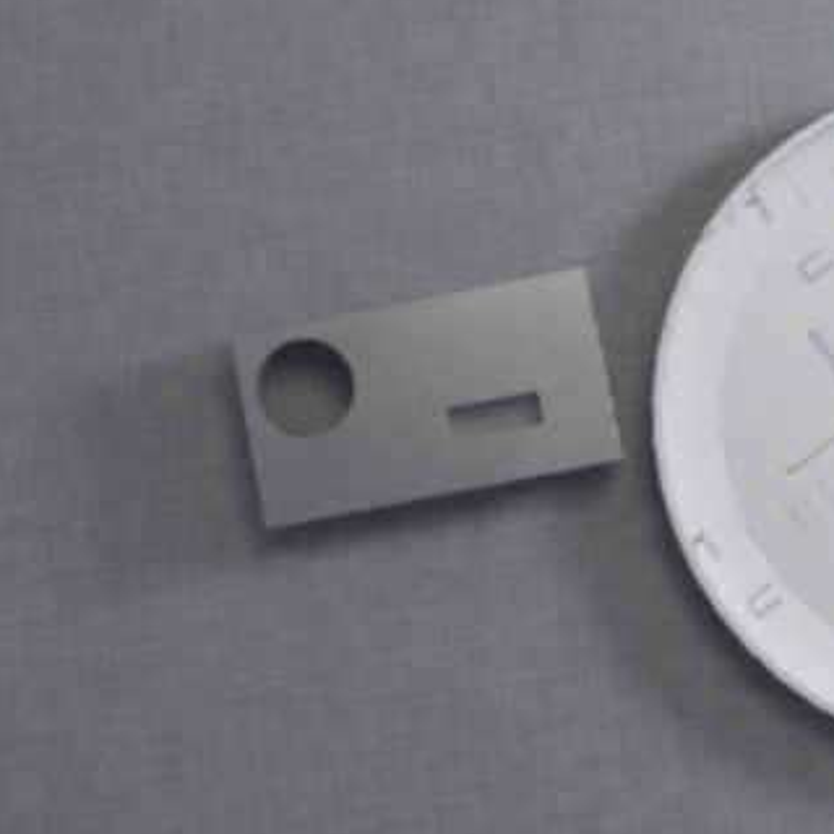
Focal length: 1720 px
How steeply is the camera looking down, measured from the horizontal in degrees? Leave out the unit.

87

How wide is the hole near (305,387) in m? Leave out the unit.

0.035

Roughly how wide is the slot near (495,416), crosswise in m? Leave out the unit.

0.012

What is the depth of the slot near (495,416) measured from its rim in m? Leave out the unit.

0.014

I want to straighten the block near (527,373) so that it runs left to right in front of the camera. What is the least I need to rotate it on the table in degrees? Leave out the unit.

11

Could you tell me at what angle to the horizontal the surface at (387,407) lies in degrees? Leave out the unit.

0

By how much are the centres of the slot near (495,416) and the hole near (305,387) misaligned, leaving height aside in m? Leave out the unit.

0.068

